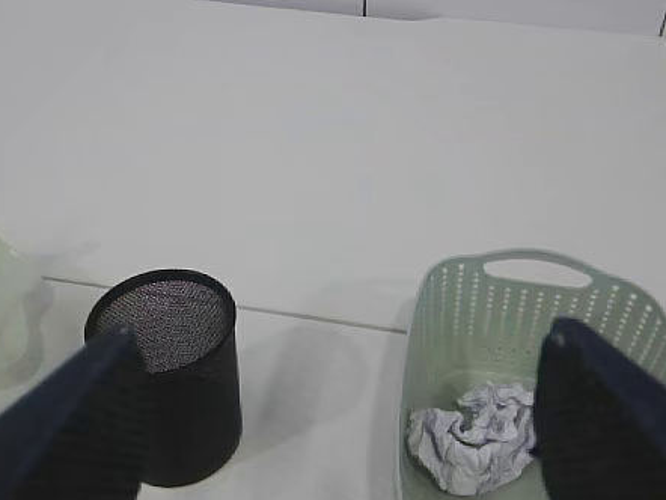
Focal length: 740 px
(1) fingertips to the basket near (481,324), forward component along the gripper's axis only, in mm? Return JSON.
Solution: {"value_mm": 321}
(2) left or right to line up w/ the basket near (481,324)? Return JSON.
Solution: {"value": "right"}
